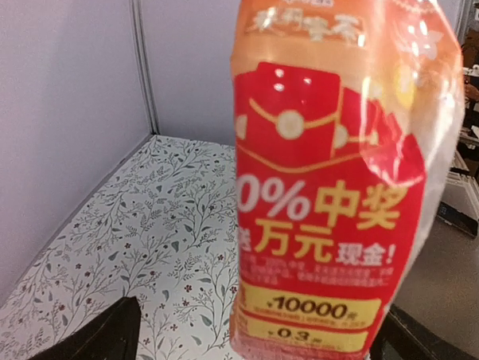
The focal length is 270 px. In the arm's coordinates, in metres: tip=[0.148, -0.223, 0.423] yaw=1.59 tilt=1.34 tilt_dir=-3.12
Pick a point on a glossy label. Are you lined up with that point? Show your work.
Glossy label: at (335, 189)
Where the gripper would land if it went straight down: (253, 315)
Offset right in the image ≈ 0.013 m
Offset up in the image ≈ -0.007 m, ignoring height (the point only appears above the landing spot because of the viewpoint)
Image right, in the arm's axes = (cos(yaw), sin(yaw)) = (cos(1.59), sin(1.59)) = (-0.019, 1.000)
Image up, in the arm's axes = (-sin(yaw), cos(yaw)) = (-1.000, -0.019)
Move = offset right * image right + offset up * image up = 0.013 * (-0.019, 1.000) + (-0.007) * (-1.000, -0.019) = (0.007, 0.013) m
Target = tip + move = (0.148, -0.223) + (0.007, 0.013) = (0.155, -0.210) m
Length of the move = sqrt(0.007^2 + 0.013^2) = 0.015 m
Lined up (within 0.02 m)? 0.015 < 0.02, so yes
